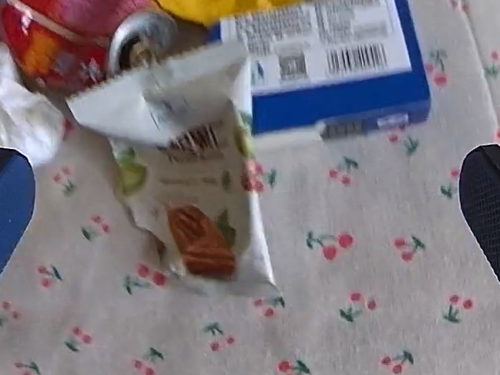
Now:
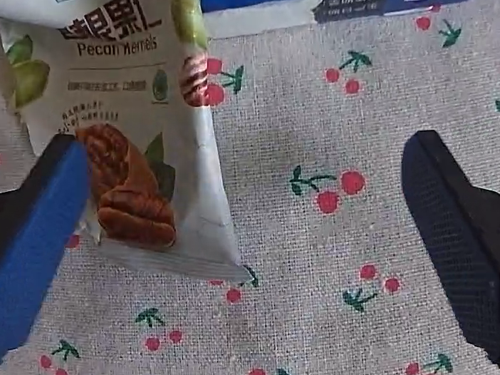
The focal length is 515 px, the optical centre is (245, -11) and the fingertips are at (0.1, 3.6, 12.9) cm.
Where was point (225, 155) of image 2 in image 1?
[265, 222]
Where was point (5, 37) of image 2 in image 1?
[116, 149]
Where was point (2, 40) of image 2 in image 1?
[113, 151]
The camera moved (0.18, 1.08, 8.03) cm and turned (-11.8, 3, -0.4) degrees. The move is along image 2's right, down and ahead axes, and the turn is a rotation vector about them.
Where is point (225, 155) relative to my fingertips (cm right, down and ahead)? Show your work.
Match in image 1: (265, 222)
Lens distortion: too large to triangulate
Depth ~ 12.8 cm
Right of the camera ~ -0.5 cm
Down from the camera ~ 4.3 cm
From the fingertips = (right, down, depth) - fingertips = (-0.5, 4.3, 12.8) - (0.1, 3.6, 12.9) = (-0.6, 0.7, -0.1) cm
Between the fingers? yes
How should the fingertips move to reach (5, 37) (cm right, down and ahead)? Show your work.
Match in image 1: (116, 149)
Lens distortion: too large to triangulate
Depth ~ 13.8 cm
Right of the camera ~ -7.0 cm
Down from the camera ~ 1.4 cm
From the fingertips = (right, down, depth) - fingertips = (-7.0, 1.4, 13.8) - (0.1, 3.6, 12.9) = (-7.1, -2.2, 0.9) cm
Between the fingers? no
